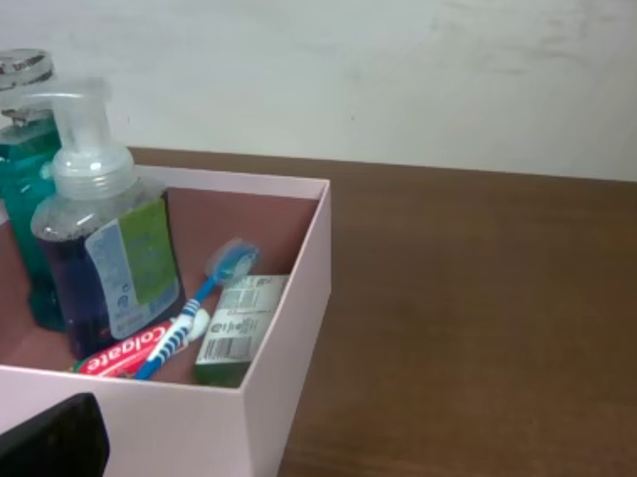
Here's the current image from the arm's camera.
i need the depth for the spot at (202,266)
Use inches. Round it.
17
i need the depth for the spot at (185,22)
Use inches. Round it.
23
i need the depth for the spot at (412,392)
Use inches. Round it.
13
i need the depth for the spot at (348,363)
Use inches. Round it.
14
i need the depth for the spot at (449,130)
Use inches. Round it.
23
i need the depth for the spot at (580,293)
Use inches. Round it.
16
